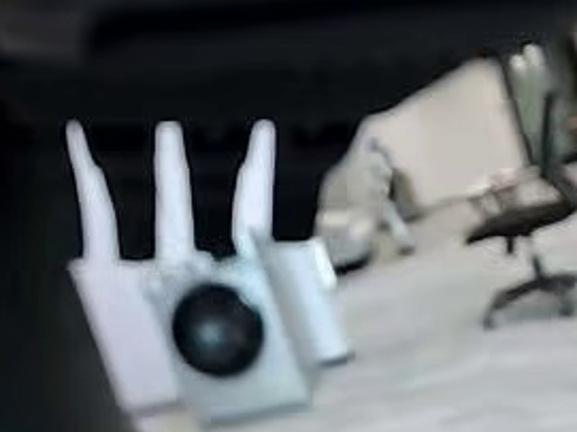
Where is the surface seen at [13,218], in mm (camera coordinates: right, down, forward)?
(-32, 0, 71)

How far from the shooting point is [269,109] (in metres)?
0.074

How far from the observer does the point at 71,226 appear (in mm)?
81

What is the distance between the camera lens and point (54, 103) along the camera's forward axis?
7.0 centimetres

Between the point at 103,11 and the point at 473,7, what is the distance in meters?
0.033

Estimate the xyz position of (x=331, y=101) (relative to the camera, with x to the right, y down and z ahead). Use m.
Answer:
(0.004, -0.013, 0.074)

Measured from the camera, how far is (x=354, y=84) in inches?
2.78

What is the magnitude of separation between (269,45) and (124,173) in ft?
0.123

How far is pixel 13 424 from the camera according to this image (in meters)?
0.070

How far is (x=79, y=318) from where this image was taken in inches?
3.17

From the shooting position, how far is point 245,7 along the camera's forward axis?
0.058 m

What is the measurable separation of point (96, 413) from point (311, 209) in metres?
0.051

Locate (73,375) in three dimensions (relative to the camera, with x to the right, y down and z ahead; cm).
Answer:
(-2.7, 2.0, 7.8)

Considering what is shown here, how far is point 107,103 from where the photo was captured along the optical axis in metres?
0.071

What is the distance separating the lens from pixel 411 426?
194.9cm
